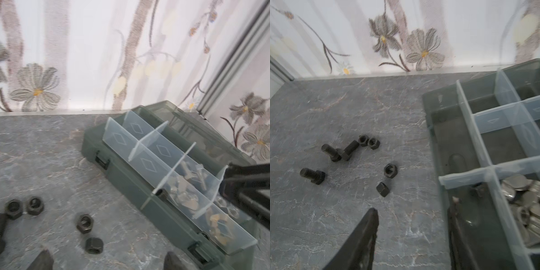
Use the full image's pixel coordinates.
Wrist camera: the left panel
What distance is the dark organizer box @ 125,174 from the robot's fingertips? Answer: 19.5cm
